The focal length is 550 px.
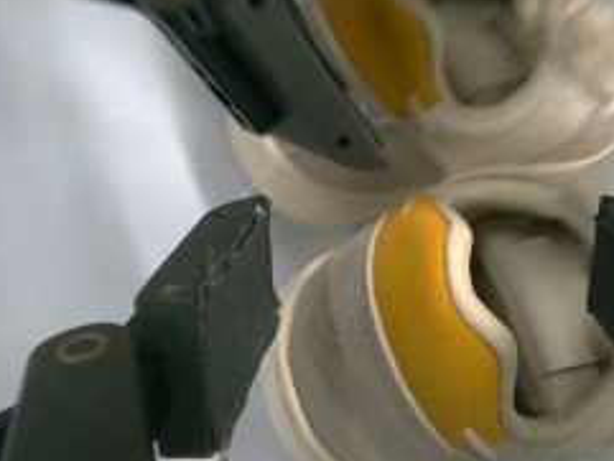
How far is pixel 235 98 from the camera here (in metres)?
0.10

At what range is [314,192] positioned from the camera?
0.15m

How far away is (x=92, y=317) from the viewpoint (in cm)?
15.8

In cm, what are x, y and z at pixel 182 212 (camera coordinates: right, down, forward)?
(-3.7, -0.6, 17.3)

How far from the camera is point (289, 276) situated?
0.560 feet

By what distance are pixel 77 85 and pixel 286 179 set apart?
0.08 m

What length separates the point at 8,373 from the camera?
15.1 centimetres

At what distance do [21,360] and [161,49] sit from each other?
4.11 inches

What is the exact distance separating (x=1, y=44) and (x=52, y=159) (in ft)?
0.14

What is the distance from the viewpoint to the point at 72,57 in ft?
0.61

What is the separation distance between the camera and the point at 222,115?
18.7 cm

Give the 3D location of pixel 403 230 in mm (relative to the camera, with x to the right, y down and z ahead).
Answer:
(18, 0, 100)

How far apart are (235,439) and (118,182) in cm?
8.2

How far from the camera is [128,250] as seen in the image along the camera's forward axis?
16.6 cm

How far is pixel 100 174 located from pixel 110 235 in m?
0.02

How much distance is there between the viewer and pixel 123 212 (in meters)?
0.17

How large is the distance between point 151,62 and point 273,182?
0.218 feet

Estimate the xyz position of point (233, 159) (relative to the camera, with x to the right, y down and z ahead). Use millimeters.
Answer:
(-23, -23, 182)
